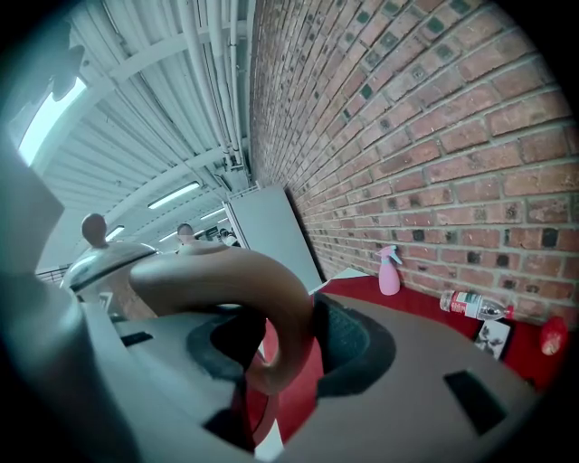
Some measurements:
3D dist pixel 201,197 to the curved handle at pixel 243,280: 4.39 metres
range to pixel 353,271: 0.73 metres
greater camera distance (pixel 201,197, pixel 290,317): pixel 201,197
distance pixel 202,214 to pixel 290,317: 4.74 metres
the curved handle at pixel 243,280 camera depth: 0.07 metres
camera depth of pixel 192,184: 2.19 metres
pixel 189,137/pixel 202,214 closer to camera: pixel 189,137
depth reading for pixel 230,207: 1.09 metres
